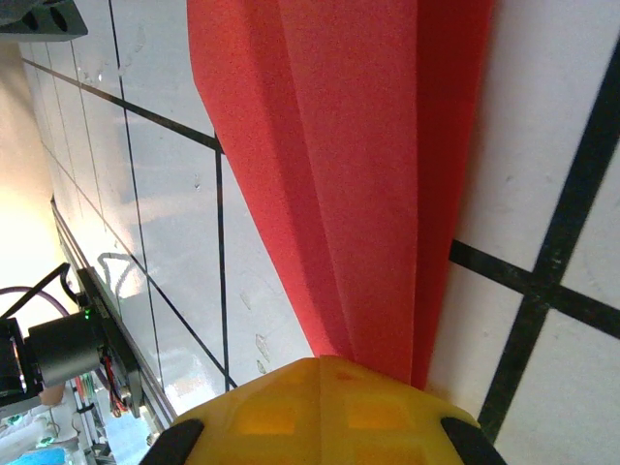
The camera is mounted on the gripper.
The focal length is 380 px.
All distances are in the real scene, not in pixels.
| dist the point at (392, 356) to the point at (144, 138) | 6 inches |
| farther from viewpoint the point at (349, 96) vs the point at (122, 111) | The point at (122, 111) |
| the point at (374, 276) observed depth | 3 inches |
